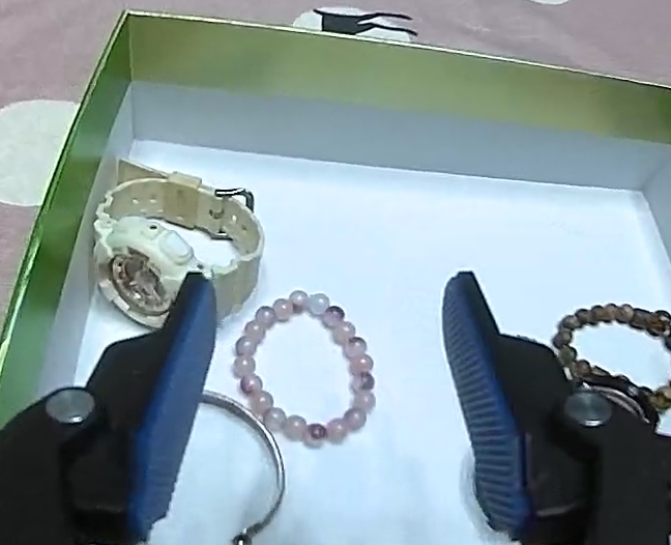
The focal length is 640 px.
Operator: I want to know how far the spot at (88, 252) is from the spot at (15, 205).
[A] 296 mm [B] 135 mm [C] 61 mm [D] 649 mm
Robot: [C]
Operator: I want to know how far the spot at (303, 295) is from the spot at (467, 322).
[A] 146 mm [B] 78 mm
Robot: [A]
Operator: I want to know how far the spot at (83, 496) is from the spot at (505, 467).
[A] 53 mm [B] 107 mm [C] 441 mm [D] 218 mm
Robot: [A]
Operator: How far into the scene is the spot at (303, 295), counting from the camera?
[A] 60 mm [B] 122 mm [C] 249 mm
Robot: [C]
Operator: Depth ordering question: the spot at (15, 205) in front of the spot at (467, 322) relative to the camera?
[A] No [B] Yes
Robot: [A]
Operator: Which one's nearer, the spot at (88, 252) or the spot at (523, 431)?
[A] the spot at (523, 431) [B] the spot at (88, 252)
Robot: [A]
